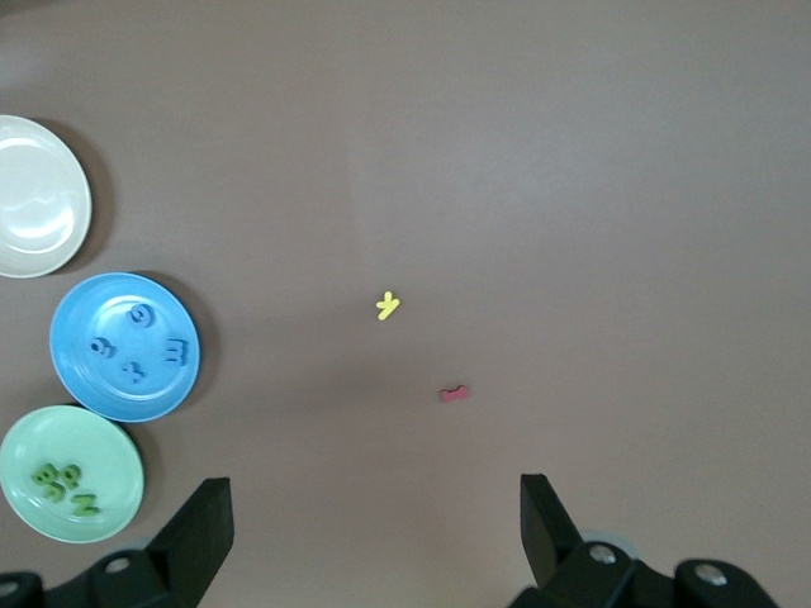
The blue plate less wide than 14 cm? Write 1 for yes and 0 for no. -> 0
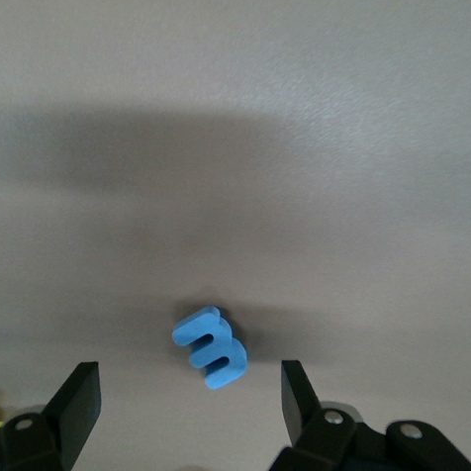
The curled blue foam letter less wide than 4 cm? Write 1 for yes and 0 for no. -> 1
